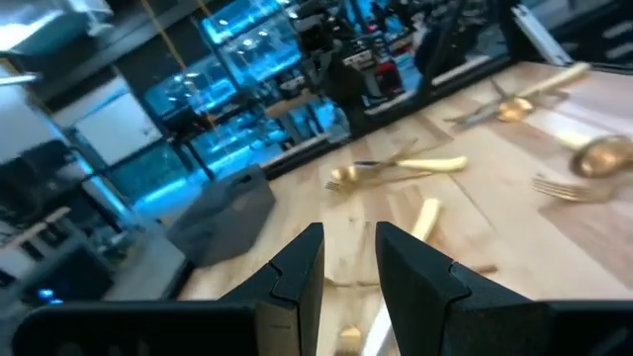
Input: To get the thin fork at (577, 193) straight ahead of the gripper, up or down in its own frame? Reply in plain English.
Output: In the gripper's own frame, pointing straight at the thin fork at (577, 193) requires the gripper to move down.
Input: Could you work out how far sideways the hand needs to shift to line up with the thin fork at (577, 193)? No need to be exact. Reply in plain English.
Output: Centering the tool tip on the thin fork at (577, 193) calls for a sideways translation of 23 cm right.
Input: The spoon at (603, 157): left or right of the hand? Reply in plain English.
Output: Relative to the gripper, the spoon at (603, 157) is on the right.
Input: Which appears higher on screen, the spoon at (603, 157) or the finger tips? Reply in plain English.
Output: The spoon at (603, 157) is higher in the frame.
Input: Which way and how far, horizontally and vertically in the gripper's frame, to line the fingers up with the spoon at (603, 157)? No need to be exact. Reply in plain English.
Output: The alignment correction needed for the spoon at (603, 157) in the gripper frame is 26 cm right and 3 cm down.
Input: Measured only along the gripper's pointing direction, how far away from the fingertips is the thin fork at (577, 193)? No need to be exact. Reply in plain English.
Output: Along where the gripper points, the separation between its tips and the thin fork at (577, 193) is 18 cm.
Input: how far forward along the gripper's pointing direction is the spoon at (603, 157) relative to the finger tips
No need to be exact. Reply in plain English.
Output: The approach depth from the fingertips to the spoon at (603, 157) is about 20 cm.
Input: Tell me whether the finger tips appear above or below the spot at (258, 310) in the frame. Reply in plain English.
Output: The finger tips appear above the spot at (258, 310) in the frame.
